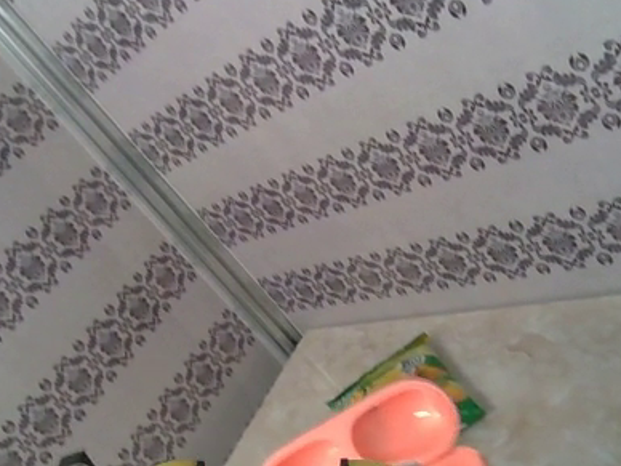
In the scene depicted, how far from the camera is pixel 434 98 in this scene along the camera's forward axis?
562mm

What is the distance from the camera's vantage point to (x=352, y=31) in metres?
0.55

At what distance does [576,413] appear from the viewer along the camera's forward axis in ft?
1.74

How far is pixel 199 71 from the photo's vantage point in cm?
67.2

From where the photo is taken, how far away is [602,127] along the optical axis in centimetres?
50.7

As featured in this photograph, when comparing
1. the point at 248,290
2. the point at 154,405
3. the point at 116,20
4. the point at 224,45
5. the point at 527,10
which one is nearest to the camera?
the point at 527,10

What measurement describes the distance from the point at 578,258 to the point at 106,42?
1.803 ft

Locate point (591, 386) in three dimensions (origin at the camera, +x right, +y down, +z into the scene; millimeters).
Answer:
(237, 131, 542)

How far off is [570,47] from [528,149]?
0.10 metres

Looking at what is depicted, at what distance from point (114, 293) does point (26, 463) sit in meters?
0.22

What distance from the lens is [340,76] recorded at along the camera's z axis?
593 mm

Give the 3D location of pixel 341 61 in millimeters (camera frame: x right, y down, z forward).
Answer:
(27, -155, 581)

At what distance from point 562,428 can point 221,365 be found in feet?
1.59

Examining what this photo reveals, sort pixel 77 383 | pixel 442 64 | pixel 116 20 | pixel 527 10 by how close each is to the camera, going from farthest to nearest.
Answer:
pixel 77 383
pixel 116 20
pixel 442 64
pixel 527 10

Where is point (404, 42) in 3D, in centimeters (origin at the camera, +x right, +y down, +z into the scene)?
(7.7, -15.9, 53.8)

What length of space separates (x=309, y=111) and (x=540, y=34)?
0.771 feet

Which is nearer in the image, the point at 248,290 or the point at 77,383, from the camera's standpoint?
the point at 77,383

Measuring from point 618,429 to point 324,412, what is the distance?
13.27 inches

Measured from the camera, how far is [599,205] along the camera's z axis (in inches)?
21.90

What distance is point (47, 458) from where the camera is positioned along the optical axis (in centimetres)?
69.5

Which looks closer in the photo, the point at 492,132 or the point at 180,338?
the point at 492,132

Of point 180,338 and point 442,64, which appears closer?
point 442,64

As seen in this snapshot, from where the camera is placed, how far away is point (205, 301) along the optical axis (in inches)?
34.67
